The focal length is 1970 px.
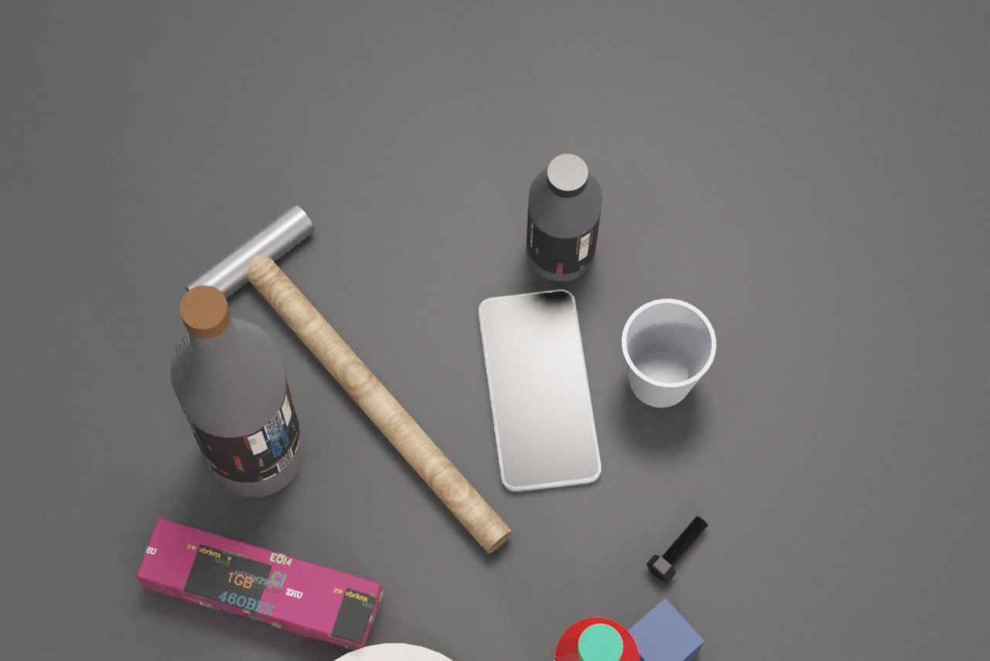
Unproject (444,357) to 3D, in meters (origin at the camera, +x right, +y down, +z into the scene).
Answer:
(-0.040, 0.021, 1.558)

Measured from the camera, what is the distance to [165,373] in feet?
5.093

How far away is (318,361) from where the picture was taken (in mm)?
1557

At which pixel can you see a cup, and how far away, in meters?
[667,351], 1.557 meters

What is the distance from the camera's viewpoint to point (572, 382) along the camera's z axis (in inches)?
60.73

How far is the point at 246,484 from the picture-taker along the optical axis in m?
1.483

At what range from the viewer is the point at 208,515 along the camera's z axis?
1.511 metres

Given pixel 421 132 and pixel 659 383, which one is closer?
pixel 659 383

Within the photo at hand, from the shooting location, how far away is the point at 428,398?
1.546m

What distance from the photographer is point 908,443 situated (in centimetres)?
153.5

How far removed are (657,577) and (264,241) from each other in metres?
0.405

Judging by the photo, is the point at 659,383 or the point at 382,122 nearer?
the point at 659,383

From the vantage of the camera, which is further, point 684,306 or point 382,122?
point 382,122

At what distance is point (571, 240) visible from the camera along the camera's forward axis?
150.6 cm

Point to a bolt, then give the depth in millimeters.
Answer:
(676, 551), 1488 millimeters

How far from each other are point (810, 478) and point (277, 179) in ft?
1.612

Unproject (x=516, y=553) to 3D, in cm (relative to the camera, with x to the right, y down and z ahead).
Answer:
(1.6, 17.0, 150.2)

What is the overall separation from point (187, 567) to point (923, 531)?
0.557m

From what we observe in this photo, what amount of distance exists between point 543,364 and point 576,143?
7.84 inches
